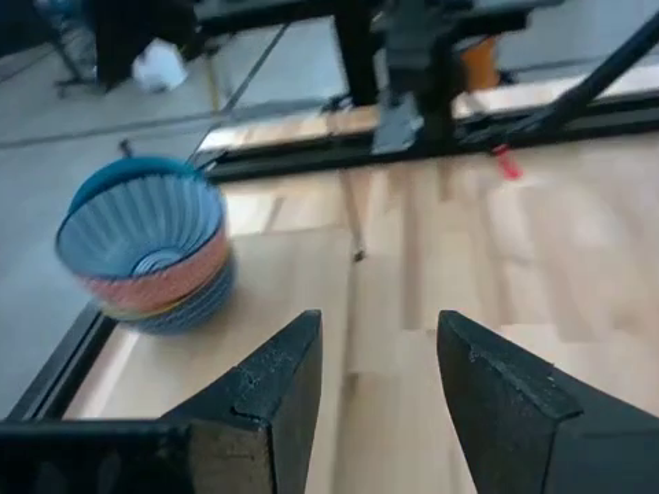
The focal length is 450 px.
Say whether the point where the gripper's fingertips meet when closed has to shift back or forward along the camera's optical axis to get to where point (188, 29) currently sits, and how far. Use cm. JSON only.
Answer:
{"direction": "forward", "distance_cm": 15.9}

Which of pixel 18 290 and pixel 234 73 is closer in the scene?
pixel 18 290

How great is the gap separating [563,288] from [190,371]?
1.109ft

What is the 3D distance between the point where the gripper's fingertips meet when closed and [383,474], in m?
0.26

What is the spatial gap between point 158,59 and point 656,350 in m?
3.91

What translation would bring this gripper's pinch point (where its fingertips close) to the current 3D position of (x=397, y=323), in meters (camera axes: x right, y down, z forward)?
(0.051, 0.051, 0.305)

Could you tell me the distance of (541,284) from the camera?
1.337ft

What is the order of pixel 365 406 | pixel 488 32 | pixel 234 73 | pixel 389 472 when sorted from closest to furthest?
pixel 389 472 → pixel 365 406 → pixel 488 32 → pixel 234 73

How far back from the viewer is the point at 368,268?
0.47m

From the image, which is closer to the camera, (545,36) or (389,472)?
(389,472)

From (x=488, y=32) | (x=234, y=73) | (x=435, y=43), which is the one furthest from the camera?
(x=234, y=73)

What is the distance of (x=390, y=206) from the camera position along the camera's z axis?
54.4cm

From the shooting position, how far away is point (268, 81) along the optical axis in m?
3.16

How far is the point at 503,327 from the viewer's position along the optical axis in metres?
0.38

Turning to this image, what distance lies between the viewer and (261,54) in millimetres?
3622

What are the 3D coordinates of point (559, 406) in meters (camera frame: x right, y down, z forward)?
(0.032, 0.022, 0.060)

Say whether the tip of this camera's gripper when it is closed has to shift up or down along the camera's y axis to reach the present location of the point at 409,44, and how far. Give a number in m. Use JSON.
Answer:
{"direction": "up", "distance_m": 0.248}

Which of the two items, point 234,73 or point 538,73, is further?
point 234,73

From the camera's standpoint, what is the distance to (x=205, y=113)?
313.3cm

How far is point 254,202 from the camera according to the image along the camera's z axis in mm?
618

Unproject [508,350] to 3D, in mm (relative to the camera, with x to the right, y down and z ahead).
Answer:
(33, 19, 81)

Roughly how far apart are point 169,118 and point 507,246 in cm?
320.3

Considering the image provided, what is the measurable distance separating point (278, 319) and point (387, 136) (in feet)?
1.13

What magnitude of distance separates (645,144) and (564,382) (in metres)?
0.58

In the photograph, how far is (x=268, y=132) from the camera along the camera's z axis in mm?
745

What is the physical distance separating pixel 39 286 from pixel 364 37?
195.0 cm

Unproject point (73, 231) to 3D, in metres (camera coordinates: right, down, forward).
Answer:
(-0.187, -0.012, 0.329)
